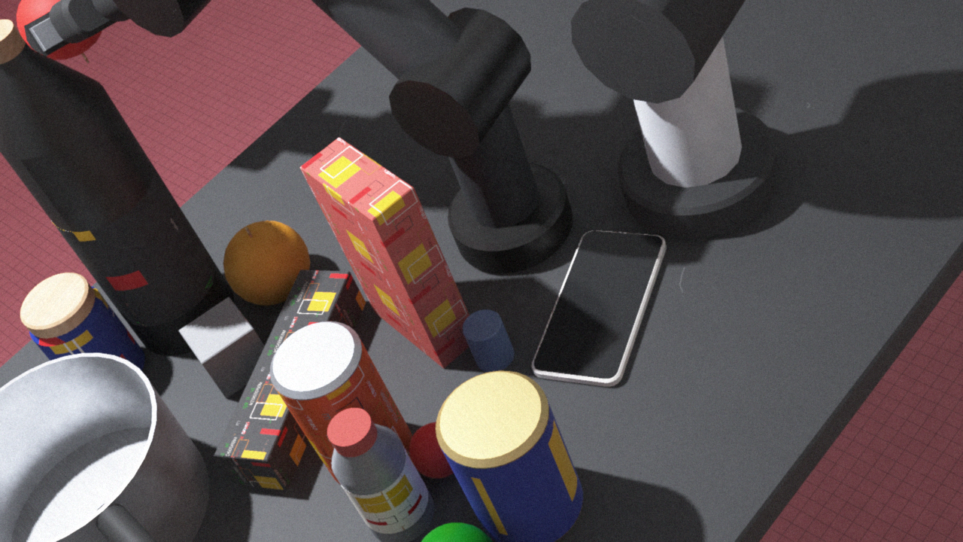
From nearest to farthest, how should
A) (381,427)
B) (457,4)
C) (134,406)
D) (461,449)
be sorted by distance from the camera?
(461,449), (381,427), (134,406), (457,4)

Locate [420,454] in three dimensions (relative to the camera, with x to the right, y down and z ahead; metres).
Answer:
(-0.043, 0.128, 0.892)

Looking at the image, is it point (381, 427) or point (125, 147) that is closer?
point (381, 427)

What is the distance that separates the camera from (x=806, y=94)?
3.530ft

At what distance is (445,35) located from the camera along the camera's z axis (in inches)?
36.04

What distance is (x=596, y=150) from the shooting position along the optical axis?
3.612ft

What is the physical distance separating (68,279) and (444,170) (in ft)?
1.095

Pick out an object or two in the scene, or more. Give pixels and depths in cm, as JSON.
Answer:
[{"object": "can", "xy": [510, 458], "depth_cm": 77.9}, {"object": "cube", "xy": [225, 345], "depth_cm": 99.7}]

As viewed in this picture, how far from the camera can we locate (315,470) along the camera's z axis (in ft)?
3.123

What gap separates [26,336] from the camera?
260.8cm

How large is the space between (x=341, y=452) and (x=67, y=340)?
0.298 m

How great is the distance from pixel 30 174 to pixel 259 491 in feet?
0.939

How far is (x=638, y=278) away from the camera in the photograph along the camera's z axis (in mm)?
980

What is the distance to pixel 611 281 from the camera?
0.985m

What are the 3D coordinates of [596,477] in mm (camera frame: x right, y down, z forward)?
(80, 143, 881)

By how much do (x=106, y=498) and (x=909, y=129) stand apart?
2.281ft

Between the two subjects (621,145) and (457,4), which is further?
(457,4)

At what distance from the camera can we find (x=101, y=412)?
1.012 m
